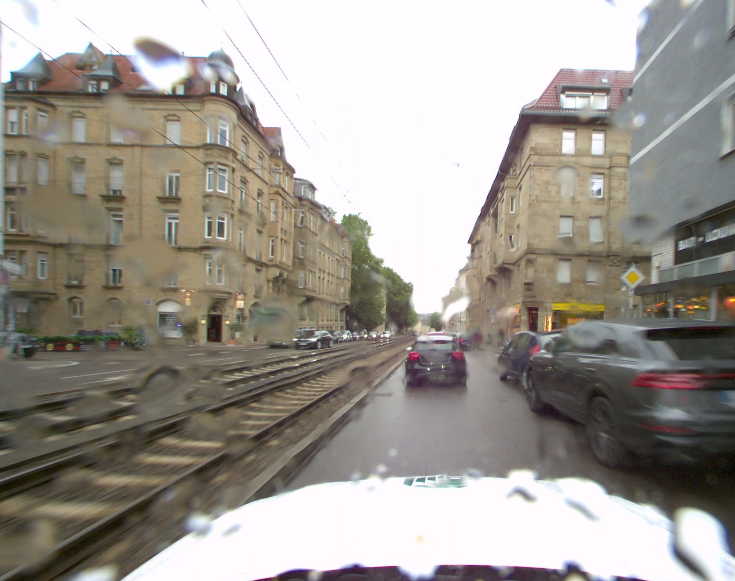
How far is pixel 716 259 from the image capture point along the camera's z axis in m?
8.51

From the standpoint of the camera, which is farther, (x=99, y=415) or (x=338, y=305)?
(x=338, y=305)

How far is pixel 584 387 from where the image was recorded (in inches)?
173

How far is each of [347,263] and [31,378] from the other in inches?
2207

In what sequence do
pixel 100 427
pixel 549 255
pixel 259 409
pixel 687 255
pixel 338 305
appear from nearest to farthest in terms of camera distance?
pixel 100 427 < pixel 259 409 < pixel 687 255 < pixel 549 255 < pixel 338 305

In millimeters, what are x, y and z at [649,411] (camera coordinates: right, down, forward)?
(2644, 1108, 3147)

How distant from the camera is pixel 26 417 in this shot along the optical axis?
23.7 ft

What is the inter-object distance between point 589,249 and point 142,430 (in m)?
28.7

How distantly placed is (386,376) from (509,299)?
24765 mm

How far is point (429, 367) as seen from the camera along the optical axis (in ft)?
33.4

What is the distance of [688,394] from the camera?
3.06 m

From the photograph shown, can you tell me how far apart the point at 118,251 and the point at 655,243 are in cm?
3490

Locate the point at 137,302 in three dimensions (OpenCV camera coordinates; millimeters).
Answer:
(-16830, 1086, 32358)

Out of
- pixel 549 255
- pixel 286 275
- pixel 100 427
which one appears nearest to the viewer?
pixel 100 427

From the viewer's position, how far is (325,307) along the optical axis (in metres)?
59.4

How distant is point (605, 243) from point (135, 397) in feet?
95.1

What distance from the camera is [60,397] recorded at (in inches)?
342

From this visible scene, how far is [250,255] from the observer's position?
3617cm

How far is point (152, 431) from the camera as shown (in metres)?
5.83

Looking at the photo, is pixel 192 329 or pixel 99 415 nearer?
pixel 99 415

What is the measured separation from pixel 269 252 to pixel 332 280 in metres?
23.9

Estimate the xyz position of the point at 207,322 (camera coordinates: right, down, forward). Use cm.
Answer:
(-1254, 275, 3375)

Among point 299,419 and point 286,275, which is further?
point 286,275
